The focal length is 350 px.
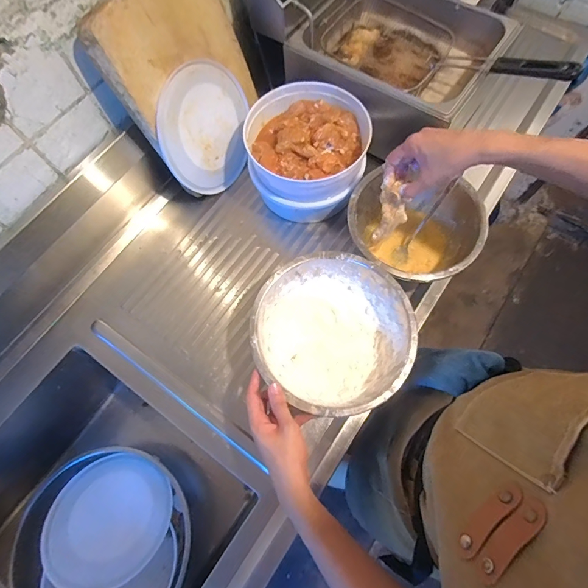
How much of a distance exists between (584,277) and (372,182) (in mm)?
1468

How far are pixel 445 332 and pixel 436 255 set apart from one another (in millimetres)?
802

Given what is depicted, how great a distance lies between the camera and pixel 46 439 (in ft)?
2.474

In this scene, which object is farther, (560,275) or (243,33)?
(560,275)

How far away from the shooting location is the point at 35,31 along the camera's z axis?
0.428 m

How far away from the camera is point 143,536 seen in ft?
2.007

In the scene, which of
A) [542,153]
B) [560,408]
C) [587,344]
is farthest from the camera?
[587,344]

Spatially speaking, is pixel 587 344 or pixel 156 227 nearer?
pixel 156 227

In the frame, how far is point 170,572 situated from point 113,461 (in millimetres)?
225

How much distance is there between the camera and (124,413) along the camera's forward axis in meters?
0.775

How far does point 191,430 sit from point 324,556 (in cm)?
27.1

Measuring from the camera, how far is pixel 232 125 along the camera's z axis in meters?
0.664

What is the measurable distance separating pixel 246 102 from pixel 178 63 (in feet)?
0.514

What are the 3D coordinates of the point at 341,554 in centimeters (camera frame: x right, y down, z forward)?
(5.0, 27.4, 37.1)

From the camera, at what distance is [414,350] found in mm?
481

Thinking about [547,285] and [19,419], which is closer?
[19,419]

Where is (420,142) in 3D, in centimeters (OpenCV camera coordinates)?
(16.5, -19.9, 46.1)

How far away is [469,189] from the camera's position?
0.573 metres

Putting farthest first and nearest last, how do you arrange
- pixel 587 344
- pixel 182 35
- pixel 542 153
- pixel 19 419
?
pixel 587 344, pixel 19 419, pixel 182 35, pixel 542 153

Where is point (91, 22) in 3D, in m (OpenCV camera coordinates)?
(-0.248, -0.332, 0.431)

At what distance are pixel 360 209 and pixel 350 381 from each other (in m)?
0.298

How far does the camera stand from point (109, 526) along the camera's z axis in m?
0.617

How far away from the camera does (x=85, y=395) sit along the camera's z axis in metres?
0.728
